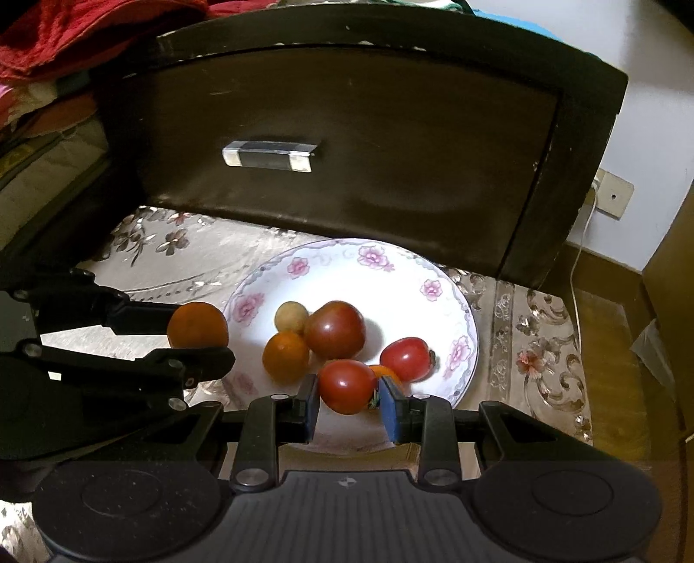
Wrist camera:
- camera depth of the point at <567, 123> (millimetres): 162
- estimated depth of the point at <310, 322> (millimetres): 214
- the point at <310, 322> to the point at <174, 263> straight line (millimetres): 196
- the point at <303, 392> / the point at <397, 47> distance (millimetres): 222
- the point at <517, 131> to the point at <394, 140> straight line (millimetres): 97
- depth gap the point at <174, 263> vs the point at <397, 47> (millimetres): 141
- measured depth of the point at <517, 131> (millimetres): 186
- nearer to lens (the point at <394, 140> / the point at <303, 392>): point at <303, 392>
